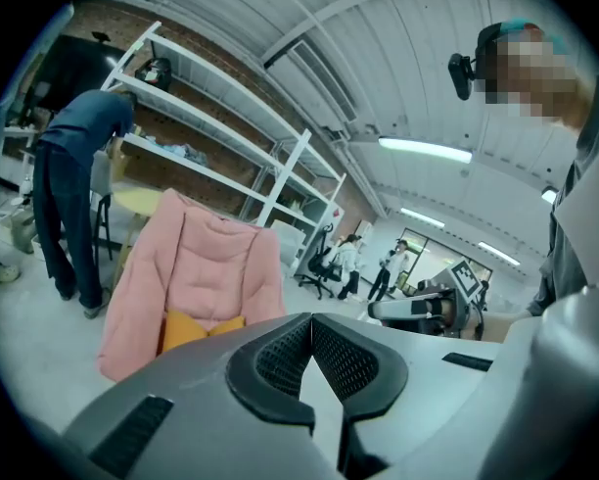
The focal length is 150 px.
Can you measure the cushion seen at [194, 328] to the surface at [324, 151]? roughly 3.11 meters
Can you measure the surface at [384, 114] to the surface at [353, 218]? roughly 3.02 meters
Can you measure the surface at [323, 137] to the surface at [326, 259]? roughly 2.17 meters
